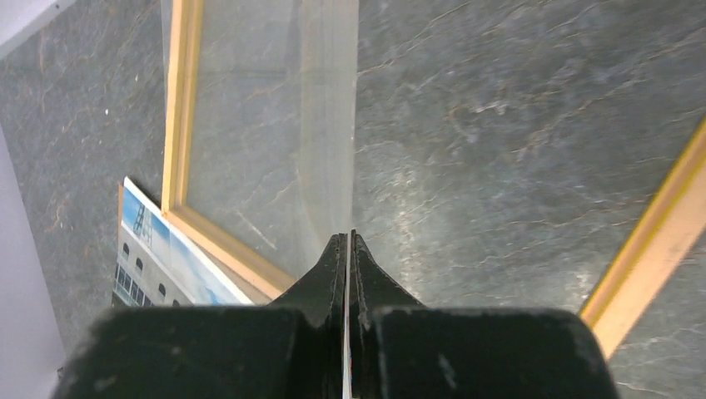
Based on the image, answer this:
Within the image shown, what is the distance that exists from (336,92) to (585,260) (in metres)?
0.211

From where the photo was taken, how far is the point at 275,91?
1.066 feet

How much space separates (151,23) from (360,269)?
1.439ft

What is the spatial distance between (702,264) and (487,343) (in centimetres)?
23.7

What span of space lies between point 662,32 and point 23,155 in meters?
0.964

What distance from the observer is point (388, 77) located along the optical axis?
0.867ft

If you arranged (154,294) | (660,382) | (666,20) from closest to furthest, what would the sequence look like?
(666,20)
(660,382)
(154,294)

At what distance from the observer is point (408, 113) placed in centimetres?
26.2

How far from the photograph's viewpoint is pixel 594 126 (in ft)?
0.667

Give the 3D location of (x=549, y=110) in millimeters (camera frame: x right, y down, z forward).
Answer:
(118, -54, 214)

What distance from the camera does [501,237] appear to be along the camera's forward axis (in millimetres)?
244

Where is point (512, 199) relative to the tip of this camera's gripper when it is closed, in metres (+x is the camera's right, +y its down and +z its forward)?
(0.107, -0.018, 0.086)

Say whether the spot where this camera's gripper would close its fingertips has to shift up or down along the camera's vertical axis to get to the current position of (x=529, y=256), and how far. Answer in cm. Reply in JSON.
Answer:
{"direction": "down", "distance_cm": 2.0}

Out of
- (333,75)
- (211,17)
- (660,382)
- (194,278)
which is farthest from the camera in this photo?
(194,278)

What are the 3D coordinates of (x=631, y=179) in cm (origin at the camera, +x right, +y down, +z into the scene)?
(15.7, -1.2, 19.9)

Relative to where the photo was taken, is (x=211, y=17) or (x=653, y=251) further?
(x=211, y=17)

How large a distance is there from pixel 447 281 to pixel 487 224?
0.181 ft

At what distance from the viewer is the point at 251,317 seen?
0.109ft

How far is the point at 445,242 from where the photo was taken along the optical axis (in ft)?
0.873

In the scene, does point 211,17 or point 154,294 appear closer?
point 211,17

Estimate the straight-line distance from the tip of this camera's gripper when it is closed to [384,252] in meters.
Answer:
0.153

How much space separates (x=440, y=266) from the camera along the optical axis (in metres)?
0.272

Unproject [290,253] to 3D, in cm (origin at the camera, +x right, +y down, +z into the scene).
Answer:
(-6.0, 5.2, 35.6)

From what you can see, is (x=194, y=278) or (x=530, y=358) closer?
(x=530, y=358)

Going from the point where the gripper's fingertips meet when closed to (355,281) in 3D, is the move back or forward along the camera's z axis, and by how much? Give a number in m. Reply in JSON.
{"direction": "back", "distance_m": 0.055}

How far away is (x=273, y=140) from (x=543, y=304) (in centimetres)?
25.8

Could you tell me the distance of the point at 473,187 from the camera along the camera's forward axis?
247mm
